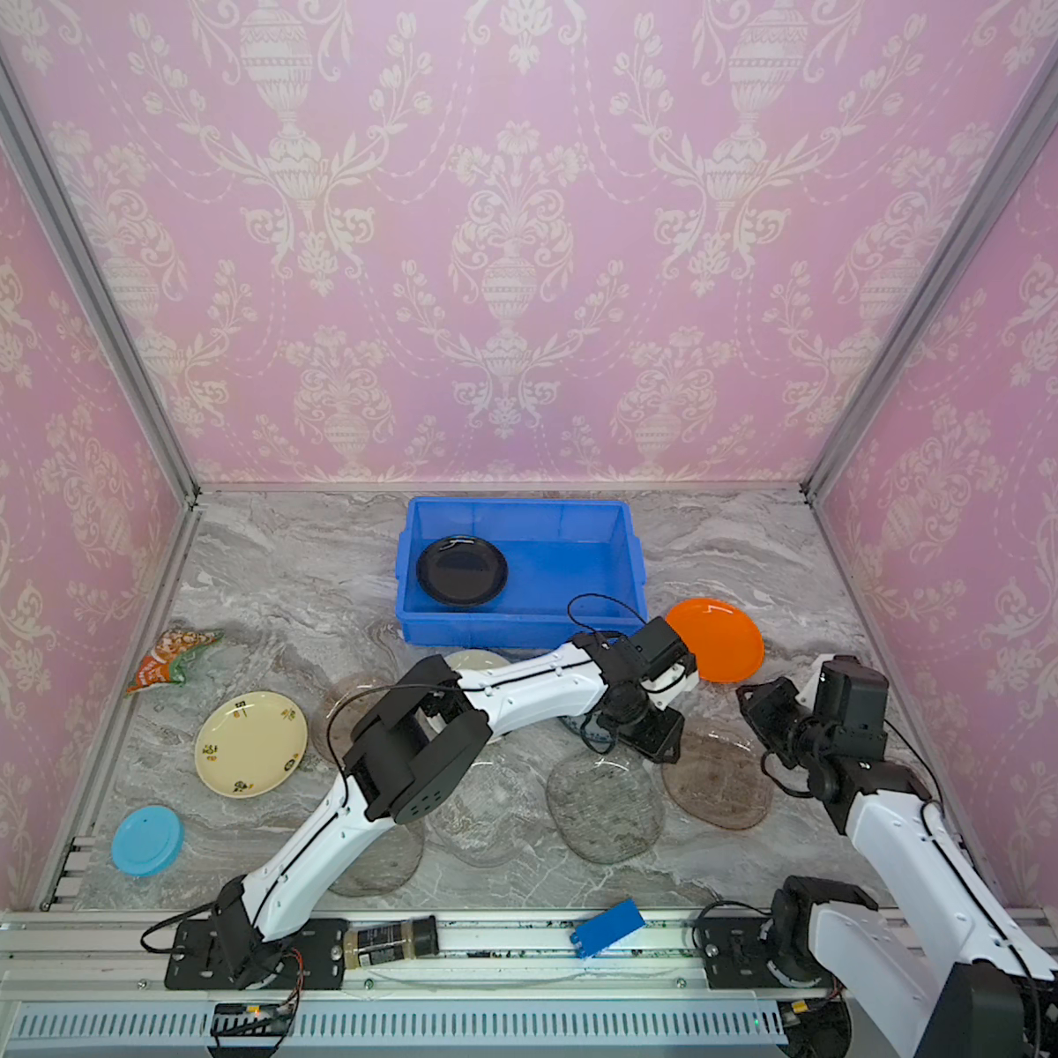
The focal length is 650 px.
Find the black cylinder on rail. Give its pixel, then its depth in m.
(417, 937), 0.737 m
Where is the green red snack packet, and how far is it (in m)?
(174, 654), 0.980 m
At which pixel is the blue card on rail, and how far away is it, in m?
(594, 935), 0.750 m
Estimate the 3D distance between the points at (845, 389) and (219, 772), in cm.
114.8
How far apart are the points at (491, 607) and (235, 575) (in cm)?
43.7
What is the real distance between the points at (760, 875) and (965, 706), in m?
0.393
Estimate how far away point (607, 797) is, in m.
0.874
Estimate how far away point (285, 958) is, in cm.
75.0
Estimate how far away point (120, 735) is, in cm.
95.1
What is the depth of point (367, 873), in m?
0.815
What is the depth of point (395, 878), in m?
0.806
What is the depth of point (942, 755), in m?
0.947
